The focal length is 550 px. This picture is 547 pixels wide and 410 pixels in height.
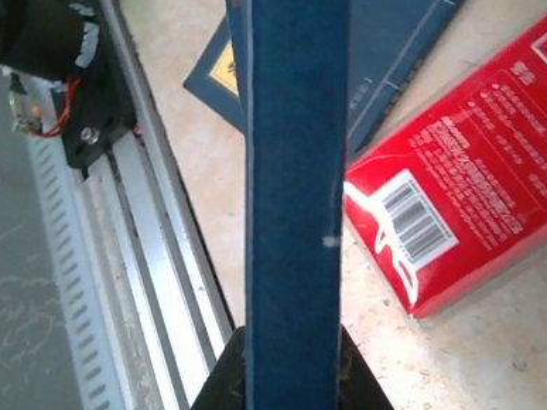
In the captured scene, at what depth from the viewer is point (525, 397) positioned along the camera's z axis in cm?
22.8

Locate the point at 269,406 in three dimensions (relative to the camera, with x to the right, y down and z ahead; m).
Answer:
(0.000, 0.023, 0.065)

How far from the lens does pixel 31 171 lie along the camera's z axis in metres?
0.462

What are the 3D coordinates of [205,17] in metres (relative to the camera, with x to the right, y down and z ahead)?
(-0.047, -0.129, 0.372)

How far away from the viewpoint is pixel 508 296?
0.777 ft

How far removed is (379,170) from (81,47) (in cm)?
26.0

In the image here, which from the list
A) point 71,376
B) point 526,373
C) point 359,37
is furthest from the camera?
point 71,376

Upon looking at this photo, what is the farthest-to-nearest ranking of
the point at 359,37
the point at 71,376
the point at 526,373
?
the point at 71,376 > the point at 359,37 > the point at 526,373

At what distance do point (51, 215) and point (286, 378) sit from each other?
1.345 feet

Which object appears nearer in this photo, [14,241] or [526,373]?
[526,373]

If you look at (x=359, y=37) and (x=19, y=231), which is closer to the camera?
(x=359, y=37)

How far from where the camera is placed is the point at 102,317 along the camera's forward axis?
1.262ft

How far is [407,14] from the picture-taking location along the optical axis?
0.274 metres

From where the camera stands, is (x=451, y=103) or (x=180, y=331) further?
(x=180, y=331)

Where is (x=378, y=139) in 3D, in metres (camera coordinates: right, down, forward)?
(0.054, -0.034, 0.283)

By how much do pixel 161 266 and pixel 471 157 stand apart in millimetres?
208

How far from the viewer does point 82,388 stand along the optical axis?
38.6 centimetres

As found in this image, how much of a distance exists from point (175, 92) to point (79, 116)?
0.088 m

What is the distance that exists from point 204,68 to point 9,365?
27.5 centimetres

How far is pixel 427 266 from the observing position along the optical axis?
0.829 ft

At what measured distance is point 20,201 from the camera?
0.464 m

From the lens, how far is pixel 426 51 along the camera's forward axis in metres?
0.270

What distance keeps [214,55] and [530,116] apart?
196 millimetres
